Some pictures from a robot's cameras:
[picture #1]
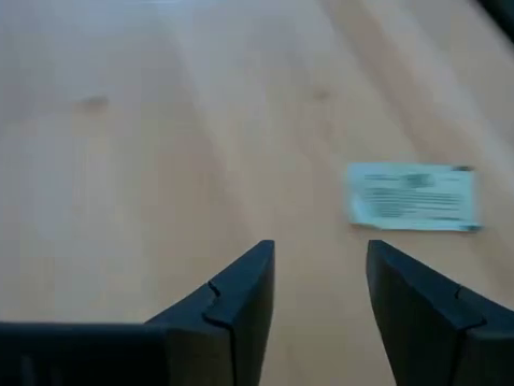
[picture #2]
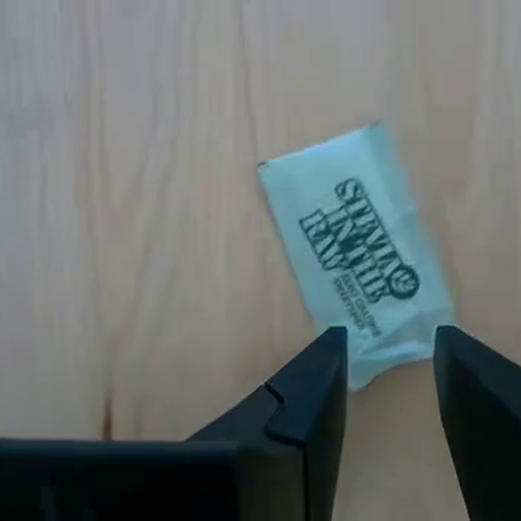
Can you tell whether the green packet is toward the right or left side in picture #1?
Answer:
right
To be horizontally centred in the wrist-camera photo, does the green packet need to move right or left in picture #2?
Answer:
left
